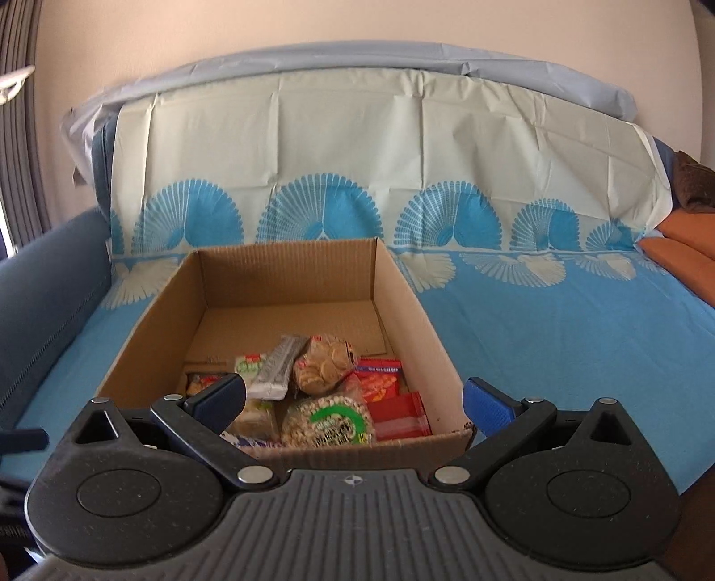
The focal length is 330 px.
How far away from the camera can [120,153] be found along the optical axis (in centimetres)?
57.9

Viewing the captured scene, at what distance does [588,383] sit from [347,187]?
58.5 cm

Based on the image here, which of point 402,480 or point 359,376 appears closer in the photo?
point 402,480

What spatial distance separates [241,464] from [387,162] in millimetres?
708

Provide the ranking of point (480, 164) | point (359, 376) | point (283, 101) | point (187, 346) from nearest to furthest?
point (359, 376)
point (187, 346)
point (283, 101)
point (480, 164)

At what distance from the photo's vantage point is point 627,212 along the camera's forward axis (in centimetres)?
76.8

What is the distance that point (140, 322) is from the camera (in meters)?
0.29

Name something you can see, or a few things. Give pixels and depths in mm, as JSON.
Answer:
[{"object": "cardboard box", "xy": [286, 286], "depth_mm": 493}, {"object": "snacks", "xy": [322, 385], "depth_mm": 316}]

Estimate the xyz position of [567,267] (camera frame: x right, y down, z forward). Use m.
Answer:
(0.515, -0.079, 0.690)

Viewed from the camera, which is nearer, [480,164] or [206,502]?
[206,502]

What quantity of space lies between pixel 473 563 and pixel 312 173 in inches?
27.89

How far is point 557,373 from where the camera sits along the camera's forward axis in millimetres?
392

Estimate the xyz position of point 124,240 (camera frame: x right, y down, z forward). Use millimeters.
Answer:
(-523, -135, 620)

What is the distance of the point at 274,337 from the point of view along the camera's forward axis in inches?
17.21

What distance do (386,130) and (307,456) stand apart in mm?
672

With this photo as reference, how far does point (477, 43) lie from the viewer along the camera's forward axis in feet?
2.27

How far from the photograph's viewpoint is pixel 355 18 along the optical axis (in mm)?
647

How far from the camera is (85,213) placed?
1.931ft
